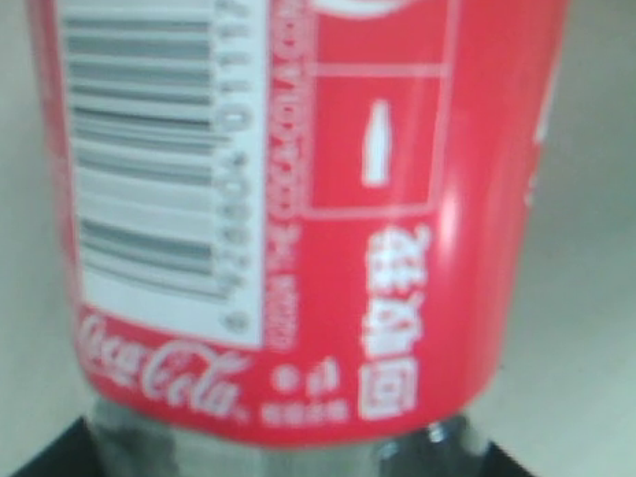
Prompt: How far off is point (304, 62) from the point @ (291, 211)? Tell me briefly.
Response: Close to 0.5 in.

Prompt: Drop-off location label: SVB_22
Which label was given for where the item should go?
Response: SVB_22

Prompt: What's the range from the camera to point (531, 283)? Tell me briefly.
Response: About 5.0 in.

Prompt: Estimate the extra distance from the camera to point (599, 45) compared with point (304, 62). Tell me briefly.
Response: Depth difference is 2.0 in.

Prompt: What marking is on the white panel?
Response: It has a barcode of dark stripes with digits alongside.

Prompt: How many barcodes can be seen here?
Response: Just one.

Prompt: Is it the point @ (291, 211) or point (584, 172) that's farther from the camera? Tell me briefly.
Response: Point (584, 172) is deeper.

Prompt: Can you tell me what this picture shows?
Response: It is a blurry close-up of a red Coca-Cola container with a barcode and white lettering, in front of a plain greyish surface.

